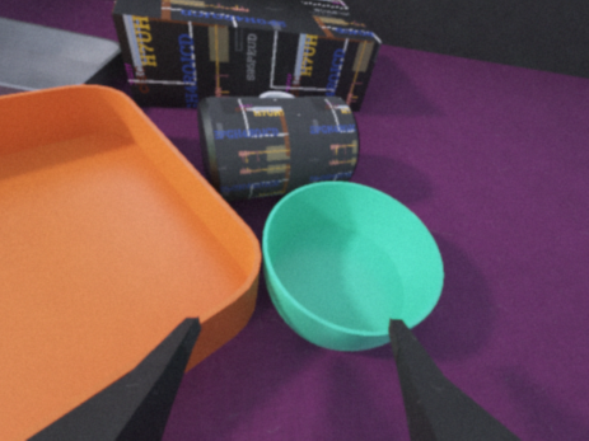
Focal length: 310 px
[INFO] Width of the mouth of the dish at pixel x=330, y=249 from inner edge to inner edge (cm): 10.5cm
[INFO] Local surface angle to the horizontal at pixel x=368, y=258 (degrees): 0 deg
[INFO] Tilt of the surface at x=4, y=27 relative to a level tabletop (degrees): 89 deg
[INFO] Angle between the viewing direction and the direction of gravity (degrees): 41 deg
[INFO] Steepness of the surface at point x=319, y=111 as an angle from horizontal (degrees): 12 deg
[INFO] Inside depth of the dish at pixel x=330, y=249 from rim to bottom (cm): 4.0cm
